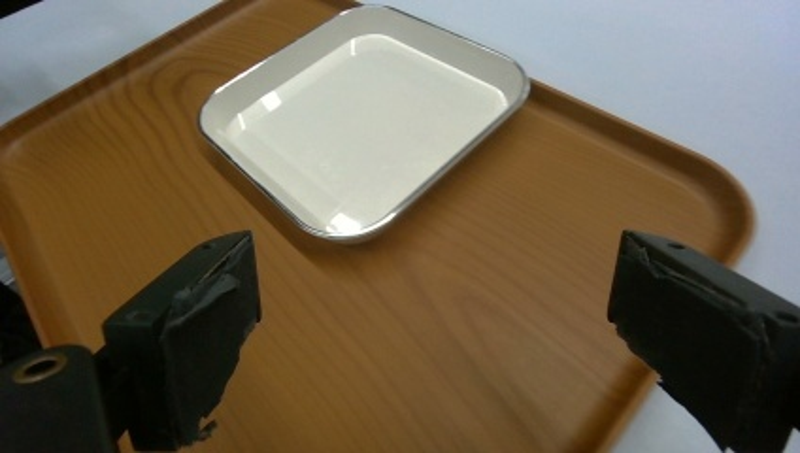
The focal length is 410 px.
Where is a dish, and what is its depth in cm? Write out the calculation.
Position in the image: (346, 121)
Opposite edges: (263, 192), (443, 30)
Size in pixels = √((443 − 263)² + (192 − 30)²) = 242 px
Actual size ≈ 15.1 cm
Depth = focal length × actual size ÷ size in pixels = 410 × 15.1 ÷ 242 = 25.6 cm
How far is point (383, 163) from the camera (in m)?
0.224
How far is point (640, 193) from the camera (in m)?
0.192
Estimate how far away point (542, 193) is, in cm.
20.0
